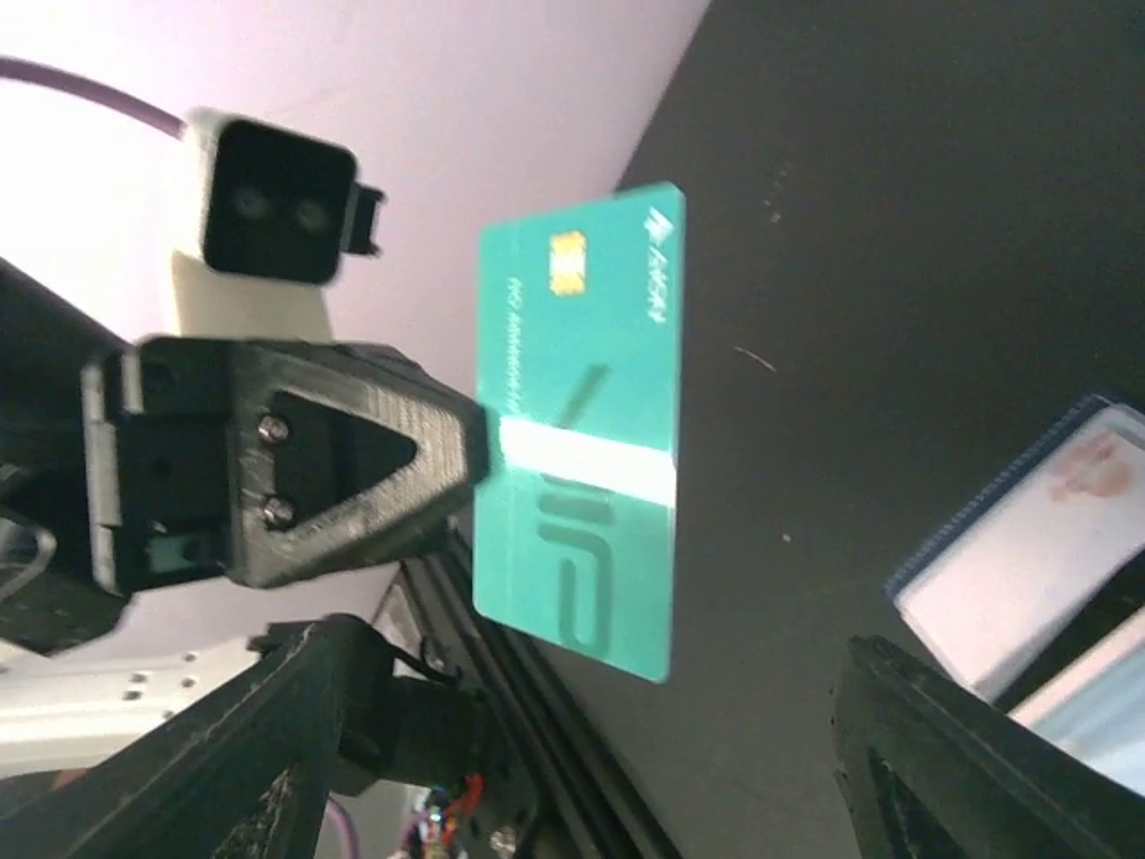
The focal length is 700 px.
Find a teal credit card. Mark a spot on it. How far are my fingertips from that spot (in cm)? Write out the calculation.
Where the fingertips would meet: pixel (585, 675), depth ≈ 9.6 cm
Teal credit card: pixel (582, 281), depth ≈ 12.9 cm
Forward = object depth - fingertip depth = 12.9 - 9.6 = 3.3 cm
Right of the fingertips ≈ 0.0 cm
Down from the fingertips ≈ -6.1 cm
Straight-line distance = sqrt(forward^2 + right^2 + down^2) = sqrt(3.3^2 + 0.0^2 + (-6.1)^2) = 6.9 cm
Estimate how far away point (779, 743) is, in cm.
28.3
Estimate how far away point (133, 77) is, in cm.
57.3
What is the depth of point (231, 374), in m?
0.184
